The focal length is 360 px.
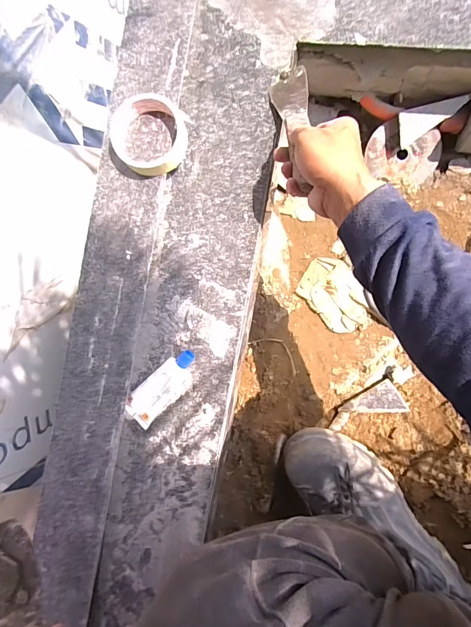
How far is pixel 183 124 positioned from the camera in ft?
1.411

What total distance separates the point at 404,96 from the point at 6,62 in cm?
57.3

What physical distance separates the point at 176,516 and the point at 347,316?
1.218 ft

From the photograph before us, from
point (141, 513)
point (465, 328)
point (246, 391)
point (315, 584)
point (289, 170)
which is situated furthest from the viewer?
point (246, 391)

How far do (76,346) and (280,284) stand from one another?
0.317m

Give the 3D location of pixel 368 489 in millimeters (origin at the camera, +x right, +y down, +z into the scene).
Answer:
(180, 239, 488)

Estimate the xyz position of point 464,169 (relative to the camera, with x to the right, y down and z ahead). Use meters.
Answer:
(0.346, -0.218, 0.544)

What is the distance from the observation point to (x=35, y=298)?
626mm

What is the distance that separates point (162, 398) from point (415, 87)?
0.540 m

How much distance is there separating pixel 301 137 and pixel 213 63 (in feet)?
0.691

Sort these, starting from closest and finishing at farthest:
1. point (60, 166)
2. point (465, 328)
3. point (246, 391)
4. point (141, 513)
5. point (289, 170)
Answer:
point (465, 328)
point (289, 170)
point (141, 513)
point (246, 391)
point (60, 166)

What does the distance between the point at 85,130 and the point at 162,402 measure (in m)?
0.549

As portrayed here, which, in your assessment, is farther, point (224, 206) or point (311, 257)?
point (311, 257)

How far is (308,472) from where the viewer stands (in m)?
0.514

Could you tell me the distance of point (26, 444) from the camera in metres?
0.655

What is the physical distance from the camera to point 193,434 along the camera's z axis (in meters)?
0.440

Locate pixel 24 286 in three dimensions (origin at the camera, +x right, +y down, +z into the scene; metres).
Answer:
(-0.353, -0.046, 0.602)

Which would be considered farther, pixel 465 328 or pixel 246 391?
pixel 246 391

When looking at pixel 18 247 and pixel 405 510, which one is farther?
pixel 18 247

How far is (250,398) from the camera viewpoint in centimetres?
56.7

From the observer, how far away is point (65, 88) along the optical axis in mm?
623

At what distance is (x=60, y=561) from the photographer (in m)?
0.435

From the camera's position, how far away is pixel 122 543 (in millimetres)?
446
